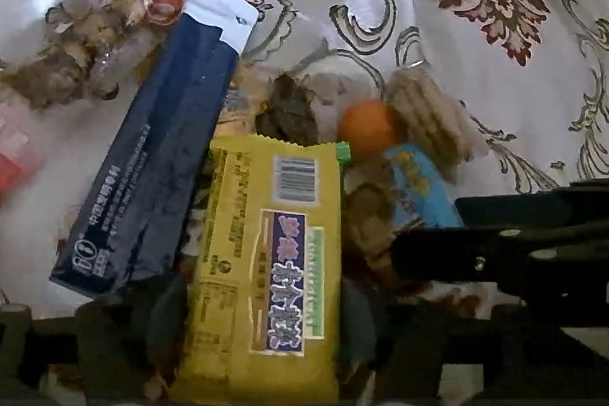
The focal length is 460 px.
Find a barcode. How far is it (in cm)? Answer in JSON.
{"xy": [296, 184], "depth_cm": 16.9}
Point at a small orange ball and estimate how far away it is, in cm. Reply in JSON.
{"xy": [373, 126], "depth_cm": 20.7}
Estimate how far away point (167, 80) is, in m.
0.181
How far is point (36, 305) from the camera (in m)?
0.130
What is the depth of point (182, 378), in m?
0.123
